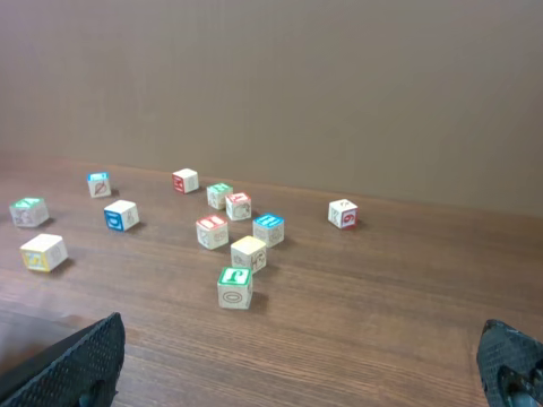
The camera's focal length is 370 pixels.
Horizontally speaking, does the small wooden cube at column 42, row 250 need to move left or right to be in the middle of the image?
Right.
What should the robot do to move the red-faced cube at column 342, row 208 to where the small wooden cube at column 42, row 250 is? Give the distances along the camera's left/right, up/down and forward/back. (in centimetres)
Left: 34.3 centimeters, down: 4.4 centimeters and back: 11.7 centimeters.
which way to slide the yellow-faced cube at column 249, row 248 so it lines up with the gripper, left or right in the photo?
Right.
